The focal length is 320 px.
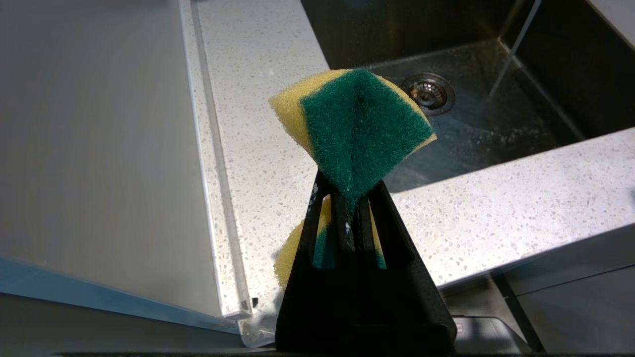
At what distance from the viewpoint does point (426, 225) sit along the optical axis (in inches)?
12.43

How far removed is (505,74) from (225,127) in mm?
665

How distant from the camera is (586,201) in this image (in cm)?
33.4

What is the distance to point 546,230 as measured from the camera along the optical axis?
31.8 centimetres

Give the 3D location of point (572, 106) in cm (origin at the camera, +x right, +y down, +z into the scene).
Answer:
(50.9, -15.3, 63.9)

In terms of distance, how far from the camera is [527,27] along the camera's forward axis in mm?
702

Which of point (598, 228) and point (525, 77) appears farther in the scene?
point (525, 77)

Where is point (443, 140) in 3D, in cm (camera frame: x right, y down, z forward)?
(25.0, -8.5, 64.4)

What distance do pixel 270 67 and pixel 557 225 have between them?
0.364m

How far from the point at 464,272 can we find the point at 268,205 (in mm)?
196

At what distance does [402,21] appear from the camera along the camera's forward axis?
0.650 metres

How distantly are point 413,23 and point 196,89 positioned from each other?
0.494 metres

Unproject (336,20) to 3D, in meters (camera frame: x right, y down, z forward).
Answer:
(0.033, -0.303, 0.599)

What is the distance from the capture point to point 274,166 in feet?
1.127

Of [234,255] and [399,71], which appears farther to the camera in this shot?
[399,71]

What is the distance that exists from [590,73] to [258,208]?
0.662 meters

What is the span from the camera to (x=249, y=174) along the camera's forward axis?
339mm

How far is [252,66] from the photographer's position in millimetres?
405

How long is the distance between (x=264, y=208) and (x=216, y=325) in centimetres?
11.5

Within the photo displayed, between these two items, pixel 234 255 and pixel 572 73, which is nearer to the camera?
pixel 234 255

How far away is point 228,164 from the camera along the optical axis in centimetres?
34.2
